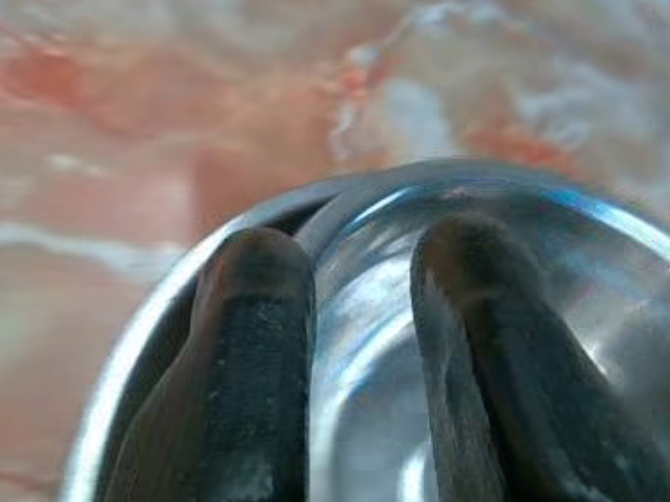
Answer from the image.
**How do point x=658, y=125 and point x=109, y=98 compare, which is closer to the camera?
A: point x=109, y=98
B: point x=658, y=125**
A

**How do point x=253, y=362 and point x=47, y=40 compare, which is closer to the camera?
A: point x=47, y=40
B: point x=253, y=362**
B

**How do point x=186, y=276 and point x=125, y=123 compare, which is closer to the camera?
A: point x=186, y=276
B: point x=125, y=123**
A

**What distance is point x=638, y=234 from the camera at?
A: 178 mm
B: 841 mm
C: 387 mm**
A

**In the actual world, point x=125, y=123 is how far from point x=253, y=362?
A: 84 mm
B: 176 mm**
B

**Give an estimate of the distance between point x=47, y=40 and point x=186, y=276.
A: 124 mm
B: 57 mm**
A

